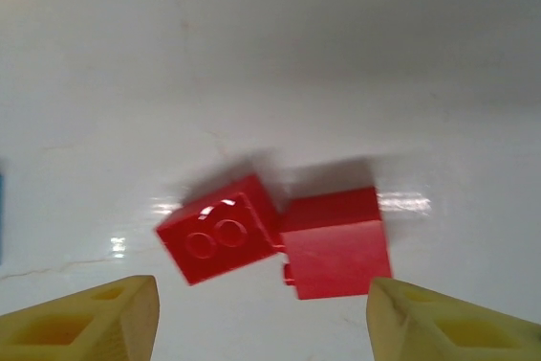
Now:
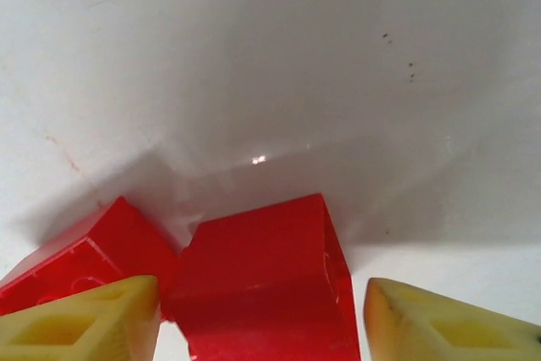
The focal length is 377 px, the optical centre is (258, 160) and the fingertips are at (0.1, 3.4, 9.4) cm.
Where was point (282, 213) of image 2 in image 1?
[350, 195]
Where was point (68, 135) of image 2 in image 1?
[223, 133]
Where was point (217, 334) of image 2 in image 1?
[305, 261]
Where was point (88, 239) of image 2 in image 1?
[241, 193]
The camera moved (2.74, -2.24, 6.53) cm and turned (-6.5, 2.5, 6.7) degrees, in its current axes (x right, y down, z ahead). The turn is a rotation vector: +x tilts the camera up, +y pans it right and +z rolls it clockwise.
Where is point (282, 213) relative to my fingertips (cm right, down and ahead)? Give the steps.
Same point in image 1: (350, 195)
Lens distortion: small
With the camera's turn undone = (350, 195) rotated by (6.5, -2.5, -6.7) degrees = (333, 142)
Disparity in y = 142 - 213 = -71 px
Pixels from centre = 142 - 160 = -18 px
Depth = (focal length * move down - pixels from centre * move ahead) / disparity = (377 * (-2.24) - (-18) * 6.53) / (-71) = (-844.48 - (-117.54)) / (-71) = -726.94 / (-71) = 10.2 cm
Right of the camera = (x - centre x) * depth / focal length = (282 - 258) * 10.2 / 377 = 0.6 cm
Down from the camera = (y - centre y) * depth / focal length = (213 - 160) * 10.2 / 377 = 1.4 cm
Offset = (right, down, depth) - fingertips = (0.6, 1.4, 10.2) - (0.1, 3.4, 9.4) = (0.5, -2.0, 0.8) cm
Between the fingers? no
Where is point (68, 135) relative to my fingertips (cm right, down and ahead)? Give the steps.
Same point in image 1: (223, 133)
Lens distortion: small
With the camera's turn undone = (223, 133) rotated by (6.5, -2.5, -6.7) degrees = (200, 95)
Disparity in x = 200 - 68 = 132 px
Pixels from centre = 200 - 258 = -58 px
Depth = (focal length * move right - pixels from centre * move ahead) / disparity = (377 * 2.74 - (-58) * 6.53) / 132 = (1032.98 - (-378.74)) / 132 = 1411.72 / 132 = 10.7 cm
Right of the camera = (x - centre x) * depth / focal length = (68 - 258) * 10.7 / 377 = -5.4 cm
Down from the camera = (y - centre y) * depth / focal length = (135 - 160) * 10.7 / 377 = -0.7 cm
Offset = (right, down, depth) - fingertips = (-5.4, -0.7, 10.7) - (0.1, 3.4, 9.4) = (-5.5, -4.1, 1.3) cm
Between the fingers? no
